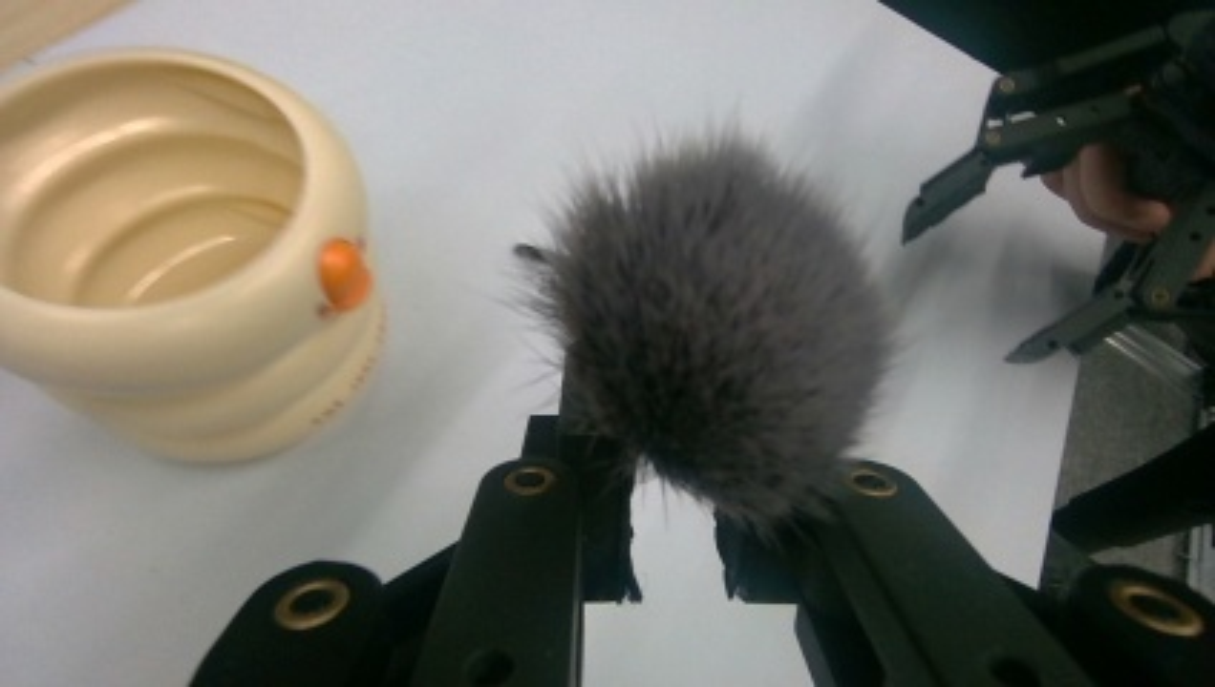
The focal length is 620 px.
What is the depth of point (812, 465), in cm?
7.0
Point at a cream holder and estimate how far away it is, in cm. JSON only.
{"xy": [190, 310], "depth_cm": 14.4}
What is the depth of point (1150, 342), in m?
1.17
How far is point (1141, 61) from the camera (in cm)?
22.9
